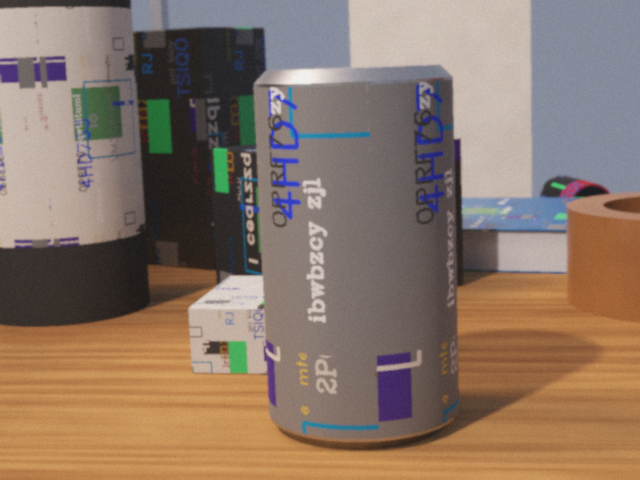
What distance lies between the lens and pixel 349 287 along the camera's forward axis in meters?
0.34

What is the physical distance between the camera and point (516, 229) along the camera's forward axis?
628mm

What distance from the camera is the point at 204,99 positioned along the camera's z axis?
2.154 ft

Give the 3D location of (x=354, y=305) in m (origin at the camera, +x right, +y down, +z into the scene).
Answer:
(0.011, 0.021, 0.342)

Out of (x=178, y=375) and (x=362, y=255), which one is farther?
(x=178, y=375)

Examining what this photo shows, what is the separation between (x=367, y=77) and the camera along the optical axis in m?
0.33

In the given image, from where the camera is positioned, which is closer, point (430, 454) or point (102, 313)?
point (430, 454)

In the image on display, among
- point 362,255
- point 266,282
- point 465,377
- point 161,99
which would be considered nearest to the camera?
point 362,255

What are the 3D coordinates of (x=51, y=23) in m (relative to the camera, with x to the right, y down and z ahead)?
(-0.128, -0.103, 0.521)

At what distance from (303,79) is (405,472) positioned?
0.408ft

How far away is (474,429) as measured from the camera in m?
0.37

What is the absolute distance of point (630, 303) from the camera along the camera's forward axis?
50.6cm

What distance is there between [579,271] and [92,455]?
27.2cm

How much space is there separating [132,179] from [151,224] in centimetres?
13.7

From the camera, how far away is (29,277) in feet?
1.77

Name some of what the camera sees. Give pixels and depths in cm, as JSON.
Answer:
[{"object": "can", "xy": [358, 253], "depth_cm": 33.9}]

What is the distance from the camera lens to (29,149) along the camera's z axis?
1.733 feet

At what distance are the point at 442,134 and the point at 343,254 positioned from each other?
1.97 inches
